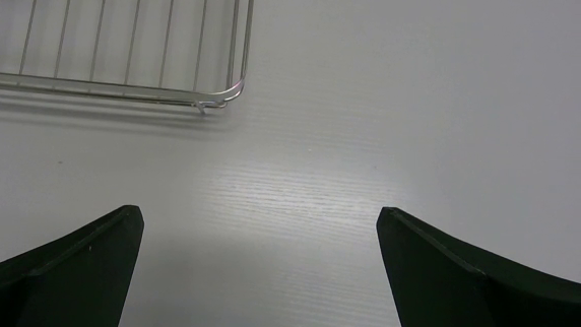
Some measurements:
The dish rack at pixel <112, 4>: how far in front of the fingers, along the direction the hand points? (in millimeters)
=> 277 millimeters
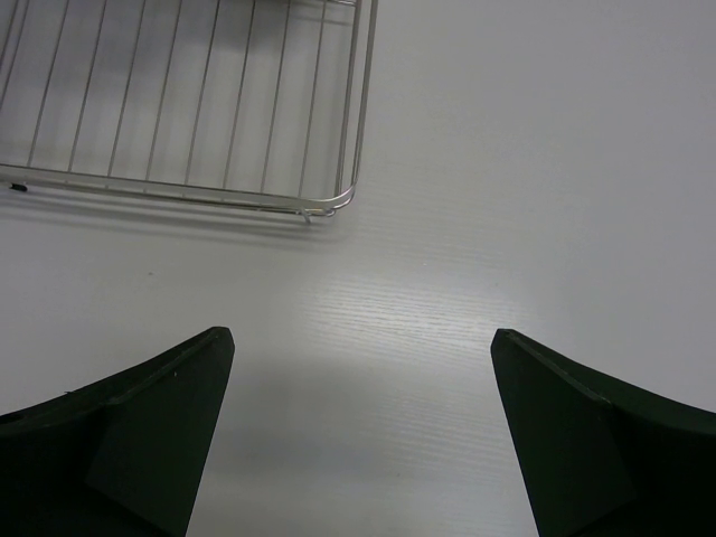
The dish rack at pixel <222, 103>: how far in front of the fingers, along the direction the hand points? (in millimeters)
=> 279 millimeters
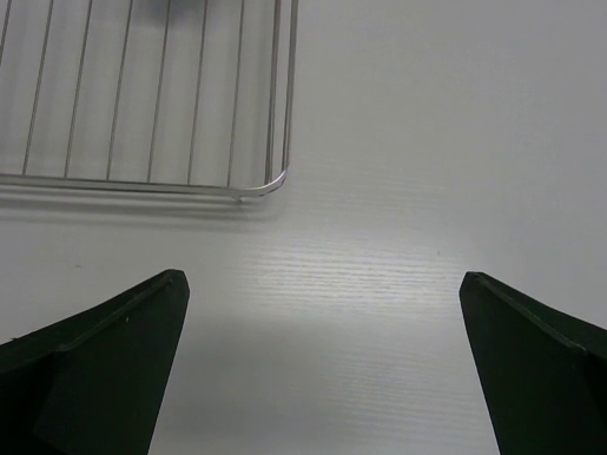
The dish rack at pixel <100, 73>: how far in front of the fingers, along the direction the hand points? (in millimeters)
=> 255 millimeters
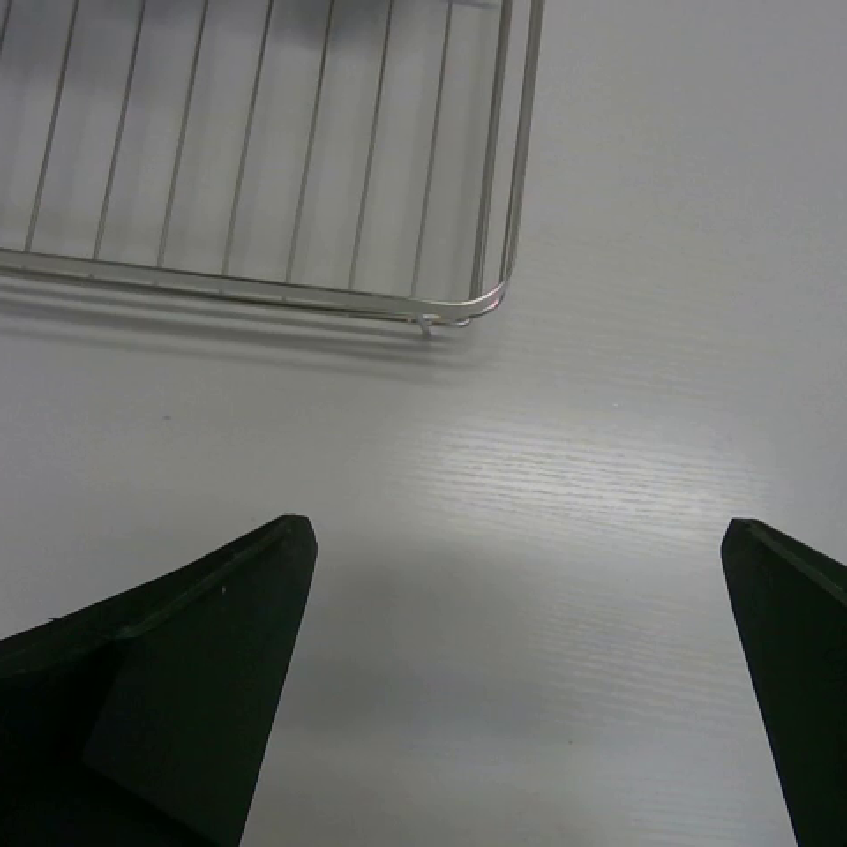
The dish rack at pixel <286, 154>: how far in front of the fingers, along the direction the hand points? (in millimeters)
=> 263 millimeters
